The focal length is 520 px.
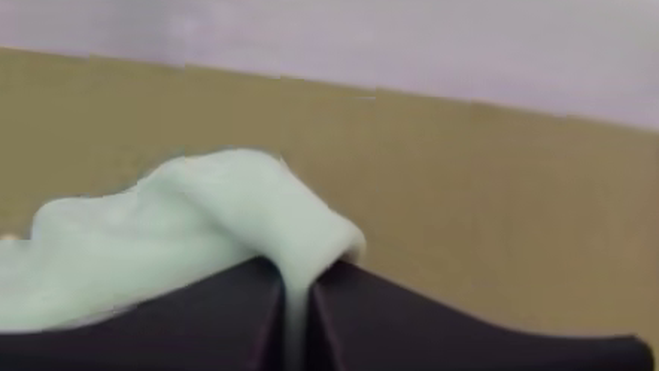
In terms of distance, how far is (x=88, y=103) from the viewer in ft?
1.408

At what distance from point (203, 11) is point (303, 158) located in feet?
0.790

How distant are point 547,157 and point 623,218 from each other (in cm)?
12.3

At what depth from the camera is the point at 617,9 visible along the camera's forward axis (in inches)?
22.66

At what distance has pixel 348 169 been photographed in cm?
46.8

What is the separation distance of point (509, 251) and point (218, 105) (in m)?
0.308

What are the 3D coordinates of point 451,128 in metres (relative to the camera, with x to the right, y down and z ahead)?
(0.127, -0.057, 0.524)

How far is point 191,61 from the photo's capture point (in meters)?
0.634

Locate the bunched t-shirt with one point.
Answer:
(127,242)

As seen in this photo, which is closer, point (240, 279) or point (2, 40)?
point (240, 279)

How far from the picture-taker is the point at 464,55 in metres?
0.647

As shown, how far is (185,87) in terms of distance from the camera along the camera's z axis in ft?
1.525

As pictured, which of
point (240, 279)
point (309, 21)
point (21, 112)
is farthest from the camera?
point (309, 21)

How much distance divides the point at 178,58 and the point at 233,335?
2.060 feet

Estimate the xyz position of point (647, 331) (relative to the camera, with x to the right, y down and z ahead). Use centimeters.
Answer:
(34.5, 16.7, 46.6)

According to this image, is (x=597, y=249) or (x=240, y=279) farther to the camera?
(x=597, y=249)

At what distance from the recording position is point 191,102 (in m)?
0.459

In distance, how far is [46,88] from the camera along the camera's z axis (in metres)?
0.425
